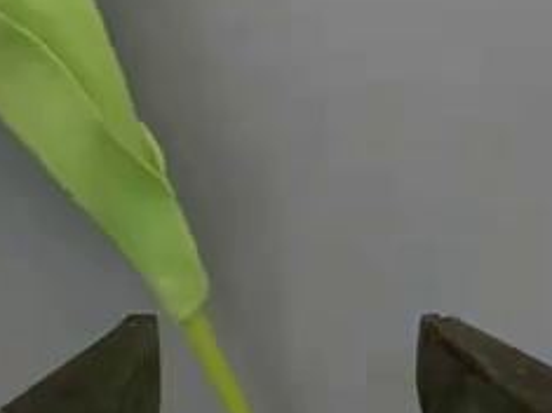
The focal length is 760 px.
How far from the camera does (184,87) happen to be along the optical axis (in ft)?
0.425

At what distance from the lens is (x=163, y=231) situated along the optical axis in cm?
12.5

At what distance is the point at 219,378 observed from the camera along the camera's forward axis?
141mm

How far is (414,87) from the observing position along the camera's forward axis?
0.137 metres

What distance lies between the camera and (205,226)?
0.447ft

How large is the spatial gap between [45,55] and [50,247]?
0.039m

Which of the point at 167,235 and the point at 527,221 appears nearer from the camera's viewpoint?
the point at 167,235

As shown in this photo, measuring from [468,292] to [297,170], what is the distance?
42mm

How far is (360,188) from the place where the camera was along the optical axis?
0.140 m

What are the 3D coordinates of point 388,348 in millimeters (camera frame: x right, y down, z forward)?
(21, 28, 149)

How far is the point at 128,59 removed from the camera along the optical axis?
127 mm

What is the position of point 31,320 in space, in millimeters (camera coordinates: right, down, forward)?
(-44, 21, 135)

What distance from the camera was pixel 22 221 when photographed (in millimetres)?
130

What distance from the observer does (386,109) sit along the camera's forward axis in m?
0.137

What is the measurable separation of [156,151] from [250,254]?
3.0 centimetres

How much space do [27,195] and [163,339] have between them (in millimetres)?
36

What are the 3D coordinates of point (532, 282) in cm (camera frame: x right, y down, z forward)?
(4.9, 1.5, 15.1)

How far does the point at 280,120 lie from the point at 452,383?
58 mm

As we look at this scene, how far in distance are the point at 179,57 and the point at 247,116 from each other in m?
0.015
